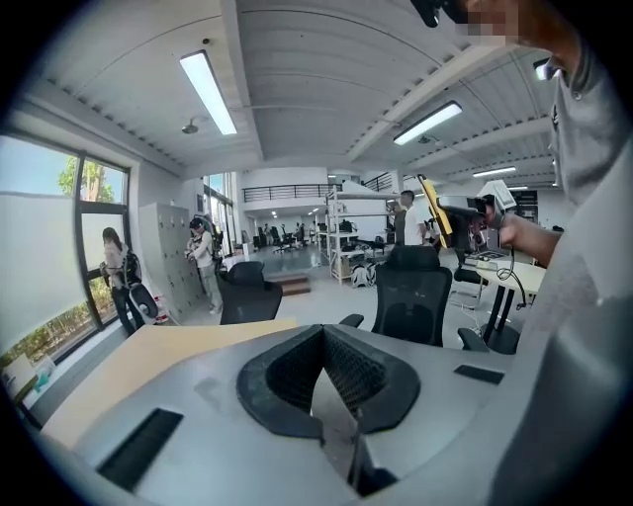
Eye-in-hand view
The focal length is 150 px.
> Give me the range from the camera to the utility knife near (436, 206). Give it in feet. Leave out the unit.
0.8
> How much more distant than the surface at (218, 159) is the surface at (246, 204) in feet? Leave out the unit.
7.1
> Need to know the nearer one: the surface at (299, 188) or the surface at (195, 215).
surface at (195, 215)
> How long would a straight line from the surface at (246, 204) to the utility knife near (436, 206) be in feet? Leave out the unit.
18.0
